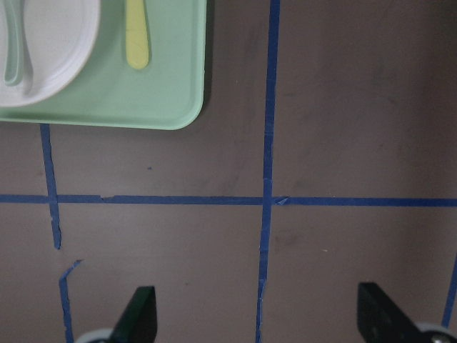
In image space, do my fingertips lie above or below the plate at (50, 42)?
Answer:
Below.
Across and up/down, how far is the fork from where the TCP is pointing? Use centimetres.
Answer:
Left: 10.9 cm, then up: 17.6 cm.
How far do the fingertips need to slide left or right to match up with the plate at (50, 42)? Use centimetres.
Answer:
Left: 19.4 cm.
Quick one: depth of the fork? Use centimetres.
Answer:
33.4 cm.
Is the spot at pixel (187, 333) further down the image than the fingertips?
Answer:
Yes.
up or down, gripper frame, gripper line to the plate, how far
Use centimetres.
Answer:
Up: 17.0 cm.
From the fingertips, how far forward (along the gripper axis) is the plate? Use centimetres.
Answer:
18.8 cm.
